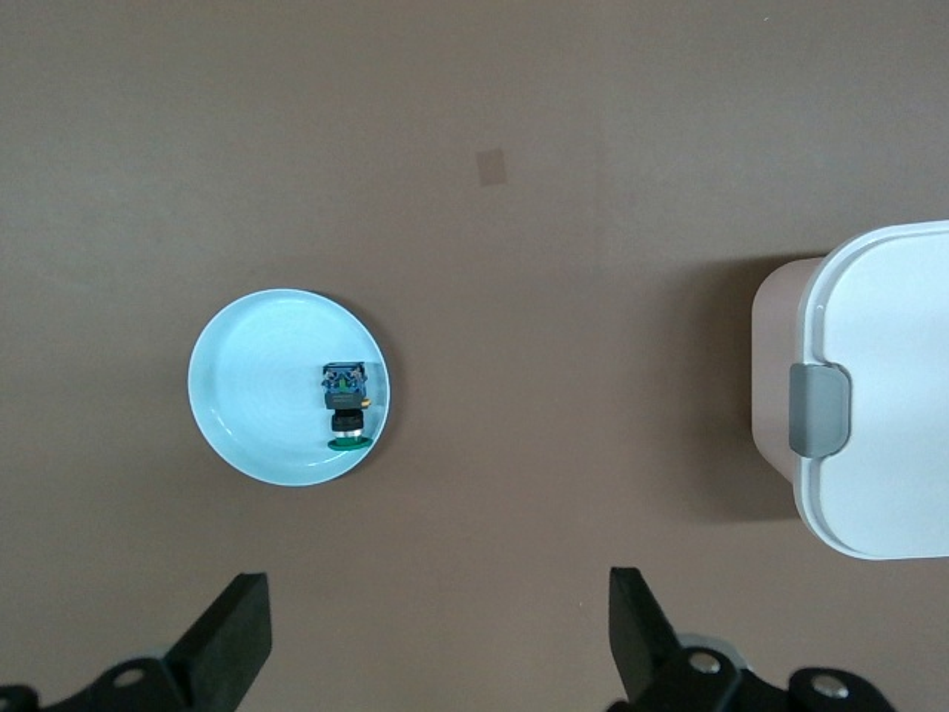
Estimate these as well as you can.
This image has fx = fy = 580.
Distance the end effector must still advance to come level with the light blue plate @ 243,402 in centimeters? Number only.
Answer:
37.3
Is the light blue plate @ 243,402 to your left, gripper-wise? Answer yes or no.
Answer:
Yes.
